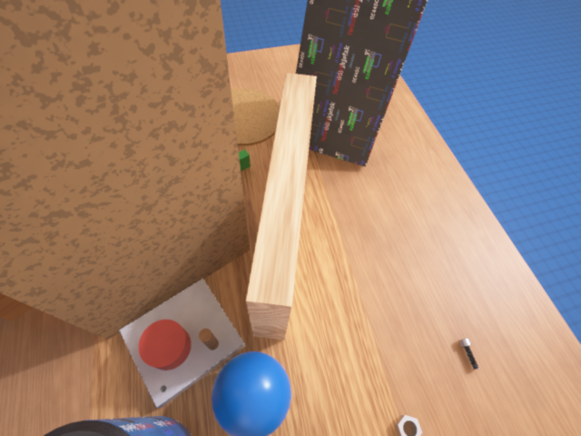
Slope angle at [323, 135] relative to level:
72°
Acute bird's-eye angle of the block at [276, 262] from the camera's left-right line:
84°
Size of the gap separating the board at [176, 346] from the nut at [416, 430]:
13 centimeters
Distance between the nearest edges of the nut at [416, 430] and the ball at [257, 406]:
9 centimeters
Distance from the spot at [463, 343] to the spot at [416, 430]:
8 centimeters
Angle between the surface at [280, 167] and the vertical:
90°
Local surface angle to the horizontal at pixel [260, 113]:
0°
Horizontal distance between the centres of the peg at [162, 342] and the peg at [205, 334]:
3 centimeters
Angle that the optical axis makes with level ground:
60°
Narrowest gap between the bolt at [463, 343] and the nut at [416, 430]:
7 centimeters
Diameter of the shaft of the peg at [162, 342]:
3 centimeters
